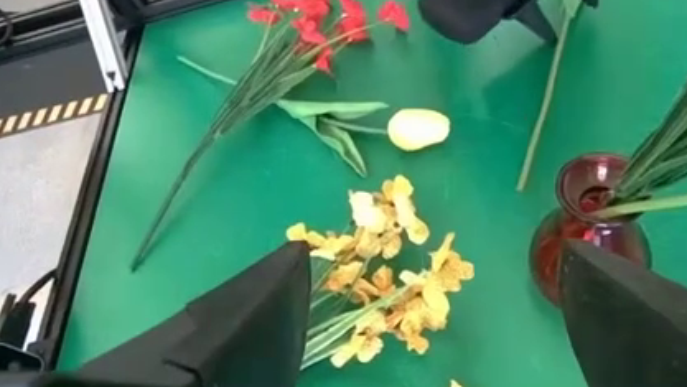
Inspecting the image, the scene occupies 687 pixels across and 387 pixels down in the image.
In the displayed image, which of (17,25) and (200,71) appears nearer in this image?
(200,71)

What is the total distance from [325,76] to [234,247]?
0.610ft

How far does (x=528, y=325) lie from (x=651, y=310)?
0.27 meters

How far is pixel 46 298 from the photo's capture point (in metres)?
0.45

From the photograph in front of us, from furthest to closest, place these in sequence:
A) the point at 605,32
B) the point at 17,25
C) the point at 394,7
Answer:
the point at 17,25 > the point at 394,7 > the point at 605,32

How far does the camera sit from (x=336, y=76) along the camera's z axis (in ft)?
1.65

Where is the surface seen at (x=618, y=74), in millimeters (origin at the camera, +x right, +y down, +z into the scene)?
(222, -96, 410)

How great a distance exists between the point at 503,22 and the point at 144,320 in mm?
397

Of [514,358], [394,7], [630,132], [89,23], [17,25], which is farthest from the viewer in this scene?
[17,25]

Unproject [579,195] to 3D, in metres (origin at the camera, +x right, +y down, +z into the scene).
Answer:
(0.120, 0.001, 0.263)

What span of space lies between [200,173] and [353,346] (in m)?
0.24

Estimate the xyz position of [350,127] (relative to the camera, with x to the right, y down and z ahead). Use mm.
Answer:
(6, -57, 454)

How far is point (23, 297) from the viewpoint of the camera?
42.2 cm

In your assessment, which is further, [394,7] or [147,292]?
[394,7]

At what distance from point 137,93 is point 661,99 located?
501 mm

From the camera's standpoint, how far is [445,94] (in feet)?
1.48

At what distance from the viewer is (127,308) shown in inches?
16.76

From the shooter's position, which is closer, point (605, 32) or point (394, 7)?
point (605, 32)

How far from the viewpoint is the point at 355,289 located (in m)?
0.35

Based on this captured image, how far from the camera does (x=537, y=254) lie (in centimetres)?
32.0

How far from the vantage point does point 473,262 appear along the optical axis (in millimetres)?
360

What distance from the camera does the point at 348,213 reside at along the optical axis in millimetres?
413

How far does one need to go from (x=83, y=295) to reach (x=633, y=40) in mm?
500
